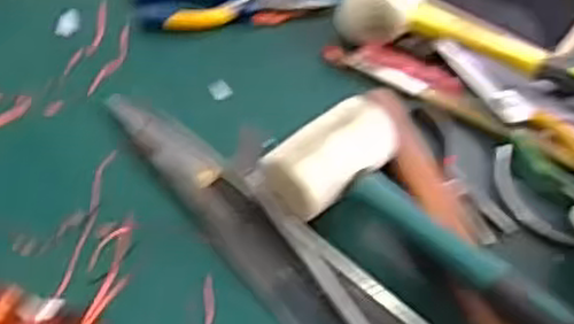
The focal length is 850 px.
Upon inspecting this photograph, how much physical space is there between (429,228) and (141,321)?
16.6cm

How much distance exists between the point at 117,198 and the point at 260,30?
21.3cm

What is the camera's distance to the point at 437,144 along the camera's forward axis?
560mm

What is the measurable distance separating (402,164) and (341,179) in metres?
0.054

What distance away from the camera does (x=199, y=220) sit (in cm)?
49.6

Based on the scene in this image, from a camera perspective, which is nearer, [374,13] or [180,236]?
[180,236]

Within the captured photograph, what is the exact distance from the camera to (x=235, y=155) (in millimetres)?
539

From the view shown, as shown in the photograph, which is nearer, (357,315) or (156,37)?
(357,315)

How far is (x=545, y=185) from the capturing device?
0.555 m

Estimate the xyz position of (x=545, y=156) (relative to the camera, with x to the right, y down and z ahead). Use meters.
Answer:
(0.168, -0.003, 0.564)

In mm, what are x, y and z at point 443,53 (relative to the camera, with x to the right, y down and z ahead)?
(112, -78, 618)

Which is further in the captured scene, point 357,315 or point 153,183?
point 153,183

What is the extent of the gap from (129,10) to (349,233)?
0.264 m

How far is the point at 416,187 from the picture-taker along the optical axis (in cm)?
52.3

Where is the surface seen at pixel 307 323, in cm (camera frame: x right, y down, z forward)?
(1.0, 8.7, 45.6)

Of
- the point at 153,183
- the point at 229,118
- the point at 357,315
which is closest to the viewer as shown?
the point at 357,315

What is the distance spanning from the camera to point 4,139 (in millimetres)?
504

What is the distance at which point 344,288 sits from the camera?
46.9 centimetres

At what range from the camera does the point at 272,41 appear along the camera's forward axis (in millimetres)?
645

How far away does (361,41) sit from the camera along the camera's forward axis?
63.4 centimetres

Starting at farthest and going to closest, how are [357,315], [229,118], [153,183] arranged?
[229,118]
[153,183]
[357,315]

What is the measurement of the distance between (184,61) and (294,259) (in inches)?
7.94

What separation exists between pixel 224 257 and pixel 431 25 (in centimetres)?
25.3
